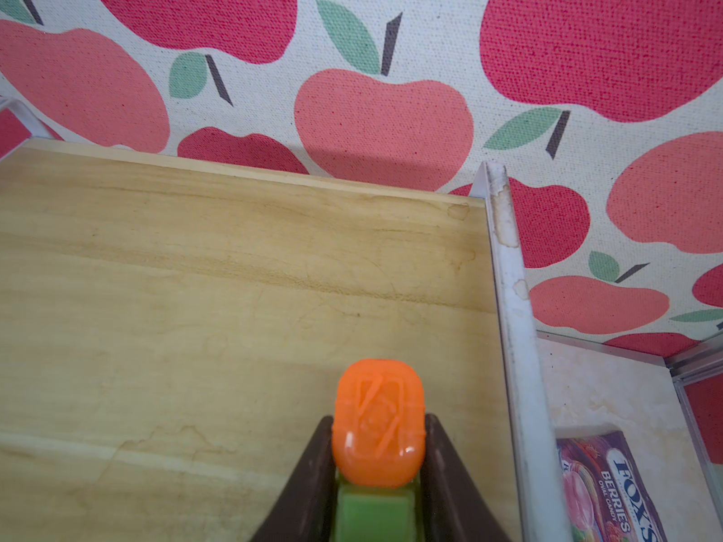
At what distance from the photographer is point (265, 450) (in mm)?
111

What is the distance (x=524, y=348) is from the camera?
105 millimetres

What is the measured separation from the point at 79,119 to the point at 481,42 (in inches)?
18.43

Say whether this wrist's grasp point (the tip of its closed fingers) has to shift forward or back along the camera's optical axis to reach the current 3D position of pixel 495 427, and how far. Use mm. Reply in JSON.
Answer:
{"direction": "forward", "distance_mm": 19}

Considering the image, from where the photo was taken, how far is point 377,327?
0.444 ft

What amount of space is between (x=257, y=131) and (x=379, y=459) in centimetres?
35.3

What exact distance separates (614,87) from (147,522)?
375 millimetres

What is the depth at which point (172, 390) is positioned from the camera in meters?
0.121

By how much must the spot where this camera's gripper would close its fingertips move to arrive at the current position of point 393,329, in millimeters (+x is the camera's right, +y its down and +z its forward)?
(10, -23, 39)

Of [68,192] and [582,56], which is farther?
[582,56]

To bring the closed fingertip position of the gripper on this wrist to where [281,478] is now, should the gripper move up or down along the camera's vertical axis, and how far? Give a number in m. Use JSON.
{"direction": "down", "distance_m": 0.019}

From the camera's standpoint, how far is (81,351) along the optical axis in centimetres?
12.9

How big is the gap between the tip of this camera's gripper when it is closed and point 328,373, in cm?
3.4

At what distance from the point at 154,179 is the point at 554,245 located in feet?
1.368

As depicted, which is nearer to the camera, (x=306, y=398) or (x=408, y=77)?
(x=306, y=398)

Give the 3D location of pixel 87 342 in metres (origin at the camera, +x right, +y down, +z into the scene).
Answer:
(-0.111, 0.027, 0.131)

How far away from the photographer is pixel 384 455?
2.93 inches

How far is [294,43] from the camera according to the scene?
0.267 m

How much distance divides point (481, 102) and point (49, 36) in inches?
16.97

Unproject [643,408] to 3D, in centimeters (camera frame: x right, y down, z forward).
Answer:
(41.5, 18.9, 43.2)

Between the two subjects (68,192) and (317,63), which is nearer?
(68,192)

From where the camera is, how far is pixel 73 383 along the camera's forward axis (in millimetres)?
123

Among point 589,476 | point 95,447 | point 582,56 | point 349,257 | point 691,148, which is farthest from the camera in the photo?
point 589,476

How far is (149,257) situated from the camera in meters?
0.153

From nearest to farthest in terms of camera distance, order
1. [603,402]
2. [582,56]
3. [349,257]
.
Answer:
[349,257]
[582,56]
[603,402]

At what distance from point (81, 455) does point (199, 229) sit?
9.5cm

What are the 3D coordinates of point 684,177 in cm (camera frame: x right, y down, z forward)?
(31.5, -8.5, 27.4)
